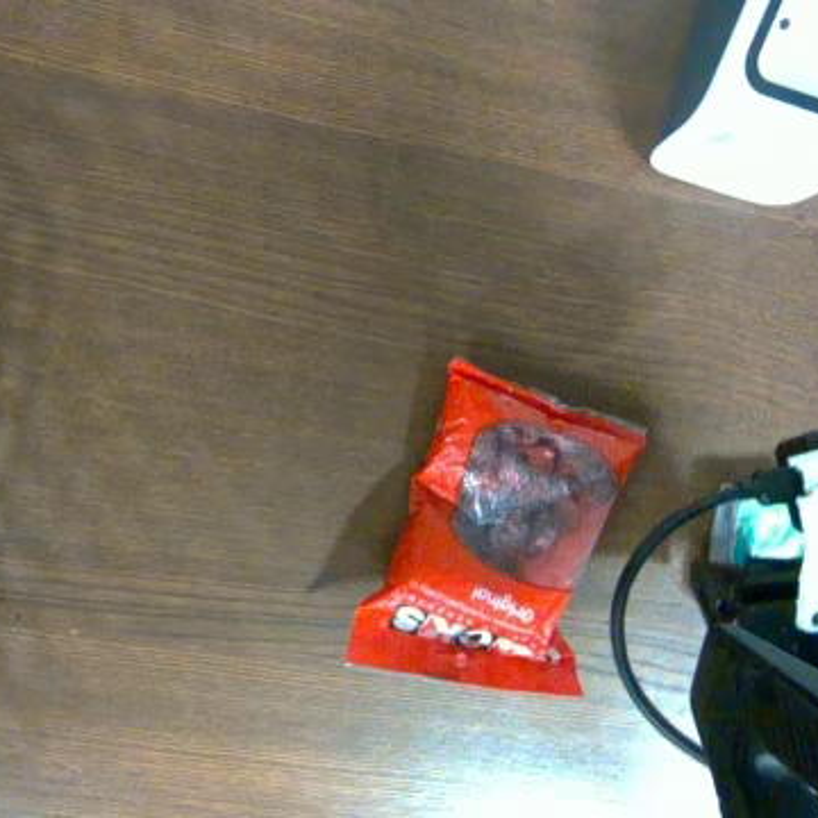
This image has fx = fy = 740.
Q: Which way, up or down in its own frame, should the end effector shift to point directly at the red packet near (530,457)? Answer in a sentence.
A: To aim directly at the red packet near (530,457), the end effector must shift, in its own frame, down.
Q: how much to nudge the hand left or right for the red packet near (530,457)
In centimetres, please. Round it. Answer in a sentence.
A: The horizontal offset in the image from the tool tip to the red packet near (530,457) is 9 cm right.
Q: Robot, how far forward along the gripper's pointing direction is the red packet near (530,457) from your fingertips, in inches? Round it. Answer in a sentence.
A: Measured along the approach axis, the fingertips are short of the red packet near (530,457) by 10 in.
